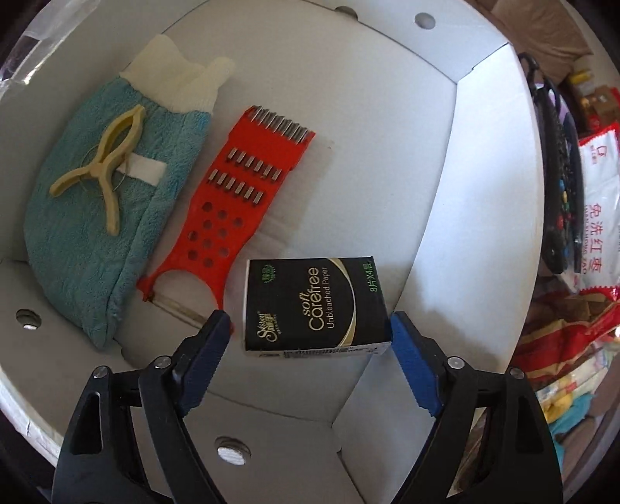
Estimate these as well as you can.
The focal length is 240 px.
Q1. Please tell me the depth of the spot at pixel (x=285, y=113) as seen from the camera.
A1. 15 centimetres

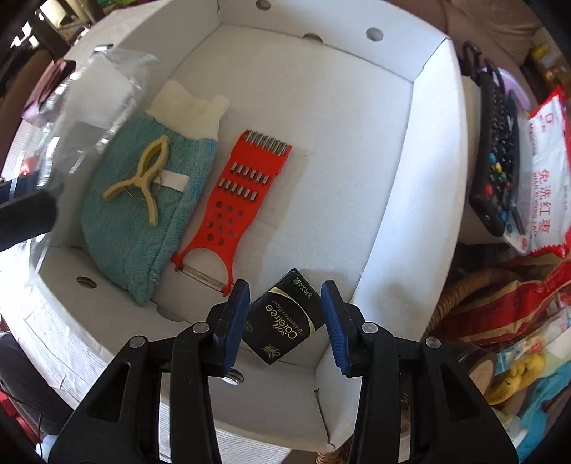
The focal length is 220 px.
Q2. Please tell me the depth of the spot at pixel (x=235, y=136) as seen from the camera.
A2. 25 centimetres

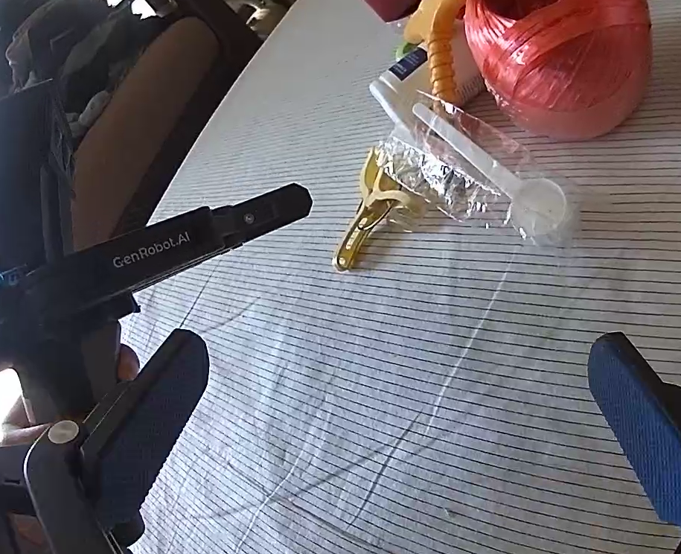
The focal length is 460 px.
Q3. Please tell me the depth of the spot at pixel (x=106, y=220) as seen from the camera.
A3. 86 centimetres

